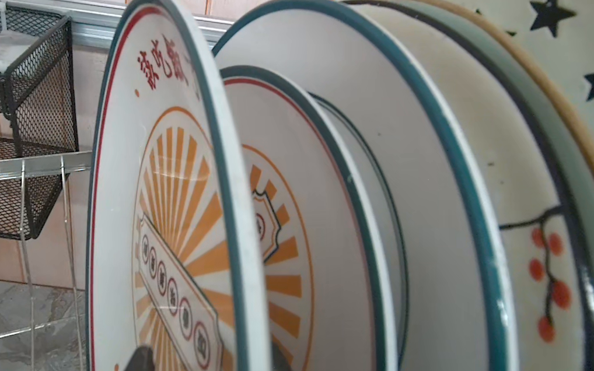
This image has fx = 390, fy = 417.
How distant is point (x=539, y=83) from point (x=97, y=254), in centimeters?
About 20.6 cm

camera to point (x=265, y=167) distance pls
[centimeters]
About 15.3 cm

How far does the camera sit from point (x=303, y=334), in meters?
About 0.137 m

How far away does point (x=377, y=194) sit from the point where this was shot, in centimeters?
About 12.1 cm

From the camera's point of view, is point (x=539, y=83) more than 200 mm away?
No

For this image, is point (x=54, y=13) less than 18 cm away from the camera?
No

